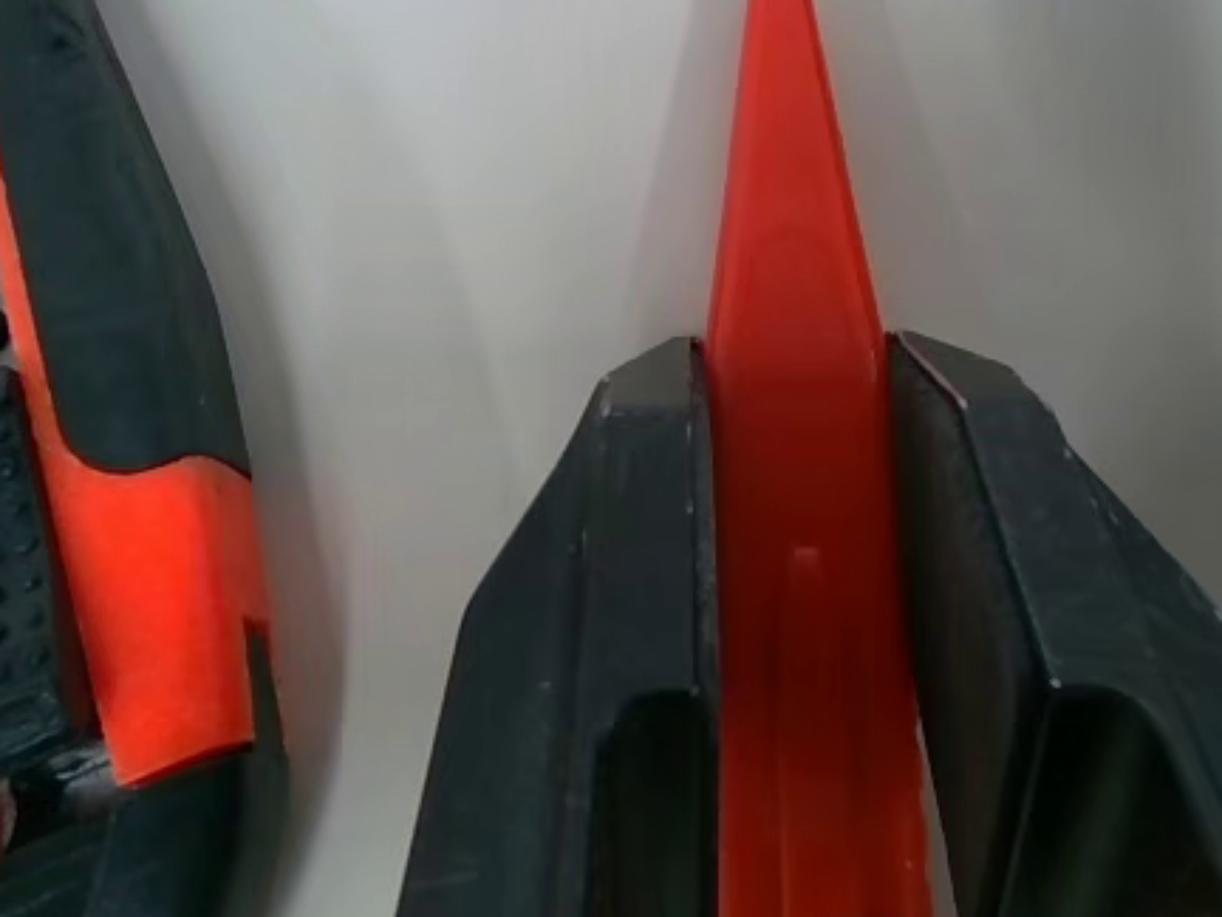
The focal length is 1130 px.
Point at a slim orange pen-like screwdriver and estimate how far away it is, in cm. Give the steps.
Position in the image: (790, 205)
Edge pixels: (712, 397), (890, 393)
Size in the image = √((890 - 712)² + (397 - 393)²) = 178 px
Real size ≈ 1.4 cm
Depth = focal length × real size / size in the image = 1130 × 1.4 / 178 = 8.9 cm
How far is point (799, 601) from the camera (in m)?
0.085
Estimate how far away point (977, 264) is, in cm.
10.4
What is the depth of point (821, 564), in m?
0.086
